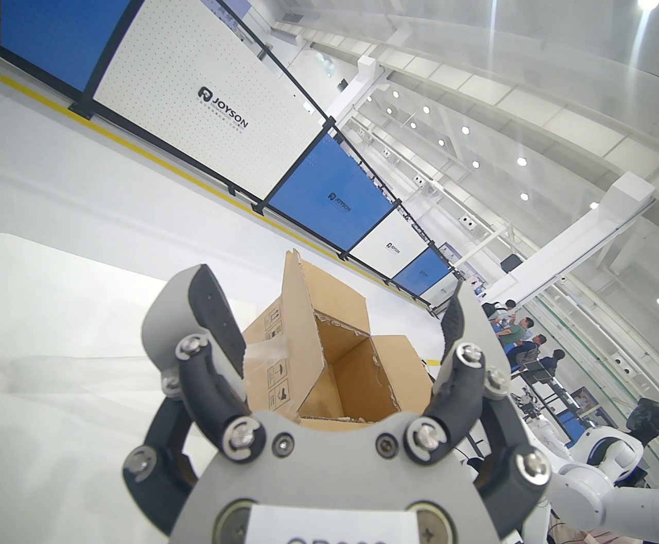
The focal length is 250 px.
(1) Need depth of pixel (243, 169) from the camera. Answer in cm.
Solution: Somewhere near 225.8 centimeters.
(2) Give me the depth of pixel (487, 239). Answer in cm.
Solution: Looks like 804.4 centimeters.
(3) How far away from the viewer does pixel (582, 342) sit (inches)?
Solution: Its depth is about 284.5 inches.
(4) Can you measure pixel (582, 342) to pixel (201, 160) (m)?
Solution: Just about 10.814 meters.
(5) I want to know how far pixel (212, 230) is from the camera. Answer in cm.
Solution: I'd say 179.8 centimeters.
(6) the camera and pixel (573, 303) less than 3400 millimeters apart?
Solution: no
